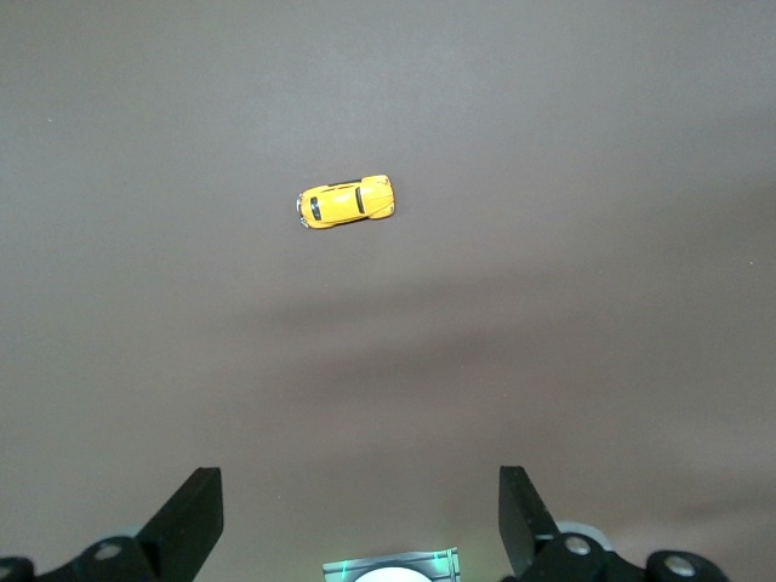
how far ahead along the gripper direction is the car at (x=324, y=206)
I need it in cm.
Approx. 36.8 centimeters.
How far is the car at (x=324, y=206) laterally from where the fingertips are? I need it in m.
0.065 meters left, roughly.
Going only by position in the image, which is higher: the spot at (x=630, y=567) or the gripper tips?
The gripper tips are higher in the image.
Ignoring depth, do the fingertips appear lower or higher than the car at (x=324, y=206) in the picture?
In the picture, the fingertips appear lower than the car at (x=324, y=206).
